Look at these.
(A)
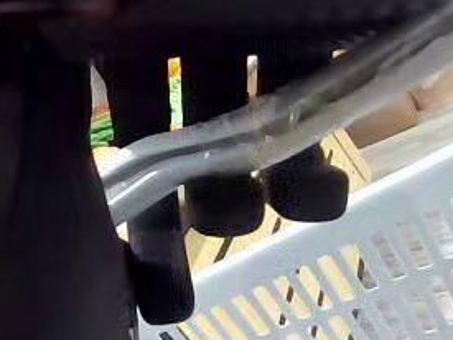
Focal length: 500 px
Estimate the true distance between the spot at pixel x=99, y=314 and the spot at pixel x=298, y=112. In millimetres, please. 45 millimetres
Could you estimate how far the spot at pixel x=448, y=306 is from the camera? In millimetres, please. 290 millimetres
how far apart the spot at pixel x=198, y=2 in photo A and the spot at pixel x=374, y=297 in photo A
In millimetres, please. 273 millimetres
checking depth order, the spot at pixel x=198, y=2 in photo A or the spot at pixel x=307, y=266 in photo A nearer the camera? The spot at pixel x=198, y=2 in photo A
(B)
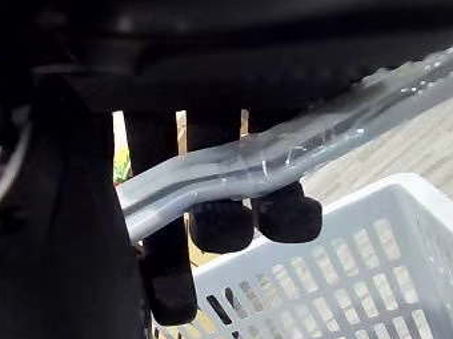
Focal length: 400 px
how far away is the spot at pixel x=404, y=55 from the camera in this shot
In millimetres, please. 66 millimetres
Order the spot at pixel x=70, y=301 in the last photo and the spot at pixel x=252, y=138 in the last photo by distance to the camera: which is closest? The spot at pixel x=70, y=301 in the last photo
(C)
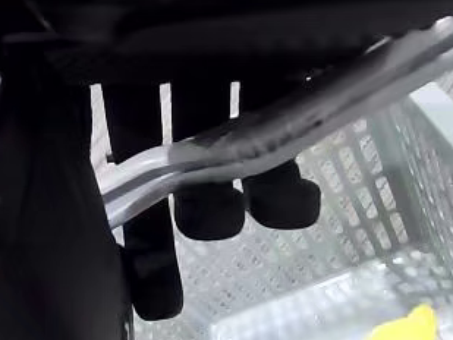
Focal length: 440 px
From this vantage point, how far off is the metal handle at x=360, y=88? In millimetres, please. 76 millimetres
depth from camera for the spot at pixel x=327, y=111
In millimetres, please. 78 millimetres
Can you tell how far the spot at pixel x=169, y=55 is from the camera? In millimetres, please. 62 millimetres
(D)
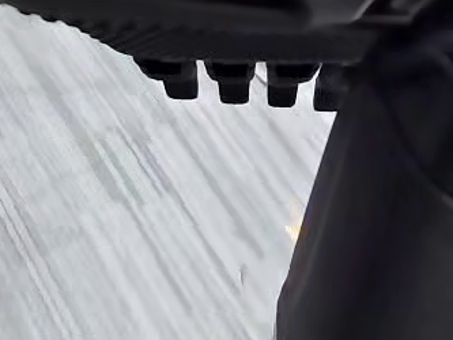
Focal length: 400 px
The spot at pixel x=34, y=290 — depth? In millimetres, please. 741 millimetres
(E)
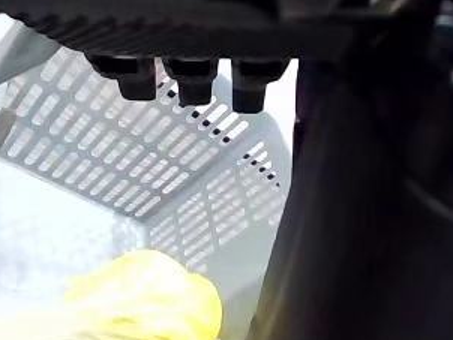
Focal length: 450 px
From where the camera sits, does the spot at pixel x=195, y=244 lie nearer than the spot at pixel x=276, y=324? No
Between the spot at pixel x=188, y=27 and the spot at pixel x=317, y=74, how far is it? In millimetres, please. 23 millimetres
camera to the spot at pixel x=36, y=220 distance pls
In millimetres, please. 398 millimetres
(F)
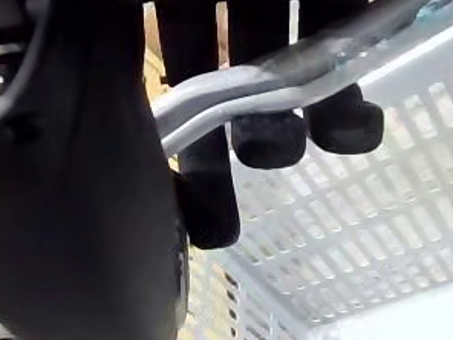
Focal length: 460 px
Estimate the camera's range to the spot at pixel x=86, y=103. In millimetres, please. 62 millimetres
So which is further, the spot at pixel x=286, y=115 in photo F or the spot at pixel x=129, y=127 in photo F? The spot at pixel x=286, y=115 in photo F
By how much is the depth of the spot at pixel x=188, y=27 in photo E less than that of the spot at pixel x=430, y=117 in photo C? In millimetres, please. 137 millimetres
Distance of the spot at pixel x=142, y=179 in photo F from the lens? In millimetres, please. 77 millimetres
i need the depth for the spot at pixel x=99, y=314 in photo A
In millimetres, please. 78 millimetres
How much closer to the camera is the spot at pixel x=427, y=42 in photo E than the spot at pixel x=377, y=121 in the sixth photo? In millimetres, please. 64 millimetres
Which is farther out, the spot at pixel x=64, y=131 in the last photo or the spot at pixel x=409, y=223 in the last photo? The spot at pixel x=409, y=223 in the last photo
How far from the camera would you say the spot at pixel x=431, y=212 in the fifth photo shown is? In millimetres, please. 46 millimetres
